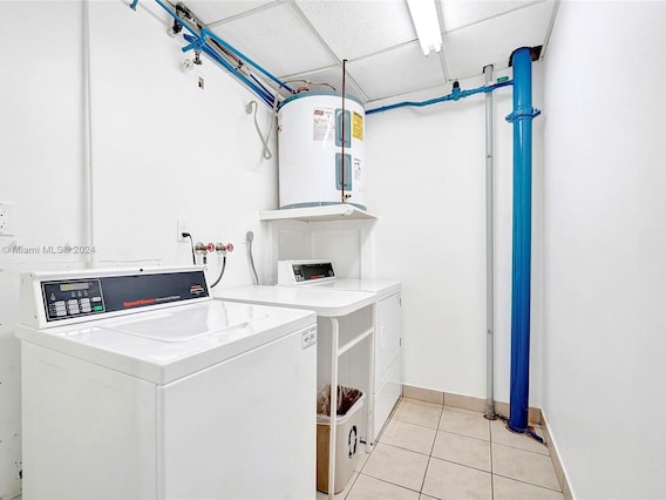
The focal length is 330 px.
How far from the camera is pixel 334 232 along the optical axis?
284 cm

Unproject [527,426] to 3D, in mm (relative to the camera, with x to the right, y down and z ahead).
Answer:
(1226, 1119, 2137)

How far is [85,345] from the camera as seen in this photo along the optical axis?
80 centimetres

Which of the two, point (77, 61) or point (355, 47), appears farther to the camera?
point (355, 47)

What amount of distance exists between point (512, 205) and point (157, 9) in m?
2.28

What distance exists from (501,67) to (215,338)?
251 cm

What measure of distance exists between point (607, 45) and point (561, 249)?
92cm

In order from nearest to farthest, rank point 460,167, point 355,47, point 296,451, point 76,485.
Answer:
point 76,485 → point 296,451 → point 355,47 → point 460,167

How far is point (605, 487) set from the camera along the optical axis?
1087 mm

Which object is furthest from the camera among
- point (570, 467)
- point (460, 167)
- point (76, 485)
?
point (460, 167)

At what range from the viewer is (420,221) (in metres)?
2.55

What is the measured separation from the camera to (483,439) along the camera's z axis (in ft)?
6.68

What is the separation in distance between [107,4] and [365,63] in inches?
56.7

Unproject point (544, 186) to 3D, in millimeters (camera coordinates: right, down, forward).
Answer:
(1298, -393, 2080)

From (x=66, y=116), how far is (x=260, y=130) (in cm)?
127

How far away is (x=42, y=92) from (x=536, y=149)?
256 centimetres

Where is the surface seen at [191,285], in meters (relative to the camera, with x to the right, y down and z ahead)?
(-0.63, 0.16, 1.44)

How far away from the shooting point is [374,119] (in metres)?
2.71

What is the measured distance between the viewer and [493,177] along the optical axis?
230 cm

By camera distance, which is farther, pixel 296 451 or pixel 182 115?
pixel 182 115

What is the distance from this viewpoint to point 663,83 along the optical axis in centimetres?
79

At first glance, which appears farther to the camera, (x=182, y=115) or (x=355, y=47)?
(x=355, y=47)

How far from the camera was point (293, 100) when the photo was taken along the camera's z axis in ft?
7.41
